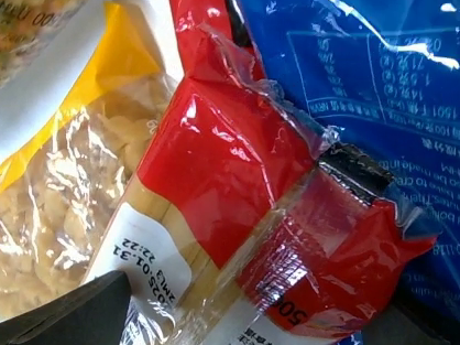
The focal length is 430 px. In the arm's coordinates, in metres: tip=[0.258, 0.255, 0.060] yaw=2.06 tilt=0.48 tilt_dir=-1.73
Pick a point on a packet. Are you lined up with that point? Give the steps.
Packet: at (14, 247)
Where the gripper would land: (241, 280)
Gap right in the image ≈ -0.108 m
Gap up in the image ≈ -0.014 m, ignoring height (the point only appears above the landing spot because of the viewpoint)
Image right, in the arm's axes = (cos(yaw), sin(yaw)) = (cos(2.06), sin(2.06)) = (-0.470, 0.883)
Image up, in the arm's axes = (-sin(yaw), cos(yaw)) = (-0.883, -0.470)
Move = gap right × image right + gap up × image up = -0.108 × (-0.470, 0.883) + (-0.014) × (-0.883, -0.470) = (0.063, -0.089) m
Goal = tip + move = (0.258, 0.255) + (0.063, -0.089) = (0.321, 0.166) m
Distance to move = √(0.063² + (-0.089)²) = 0.109 m
Lined up (within 0.02 m)? 0.109 ≥ 0.02, so no
